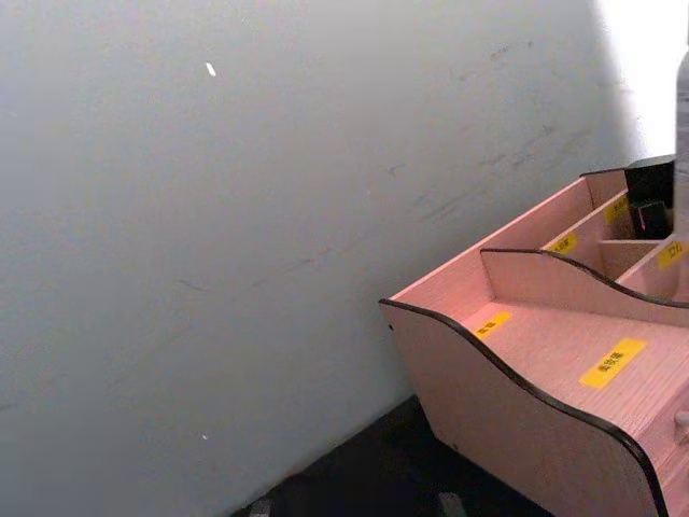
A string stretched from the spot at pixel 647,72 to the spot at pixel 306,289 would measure 0.445 meters.
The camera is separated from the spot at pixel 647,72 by 0.467 meters.
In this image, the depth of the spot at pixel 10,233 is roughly 0.305 meters.
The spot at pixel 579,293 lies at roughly 0.326 meters from the camera.
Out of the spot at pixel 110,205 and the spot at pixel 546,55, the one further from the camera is the spot at pixel 546,55.
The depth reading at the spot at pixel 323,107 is 0.359 meters.
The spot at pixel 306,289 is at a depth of 0.392 meters.
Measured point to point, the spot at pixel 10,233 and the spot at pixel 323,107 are 0.256 meters apart.
